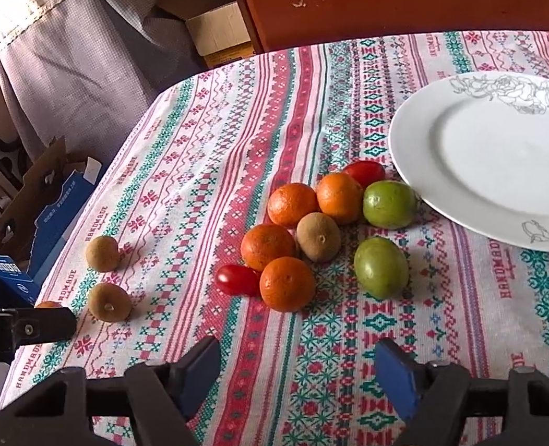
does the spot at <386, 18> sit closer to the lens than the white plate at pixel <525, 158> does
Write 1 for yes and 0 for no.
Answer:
0
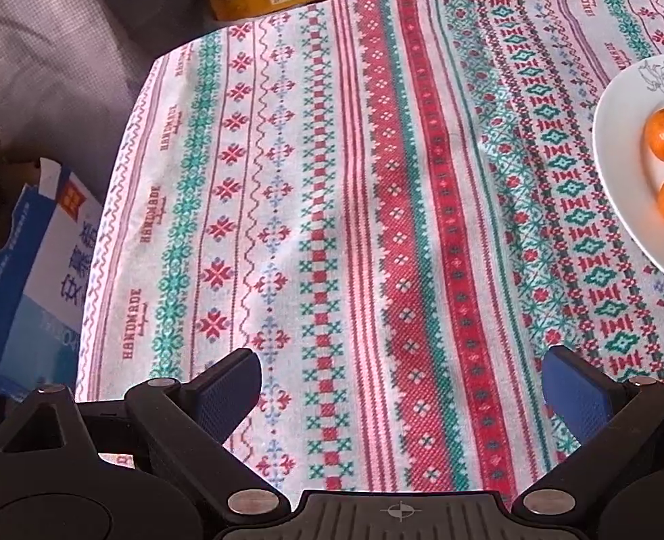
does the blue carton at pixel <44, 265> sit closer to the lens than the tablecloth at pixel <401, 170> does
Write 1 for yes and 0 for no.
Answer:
0
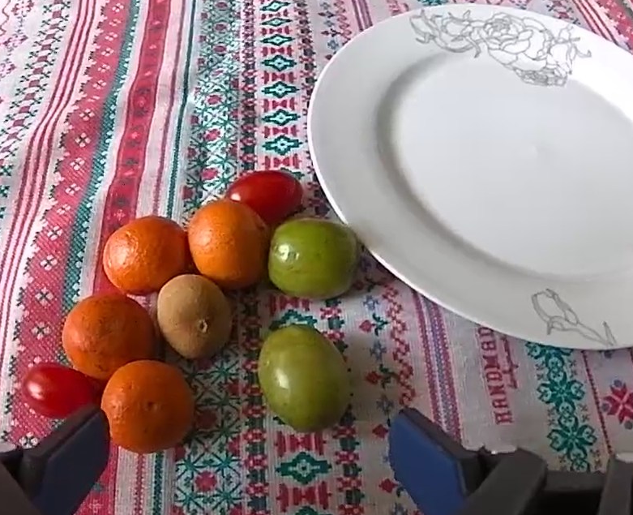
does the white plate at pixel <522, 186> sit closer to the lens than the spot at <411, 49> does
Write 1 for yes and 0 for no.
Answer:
1
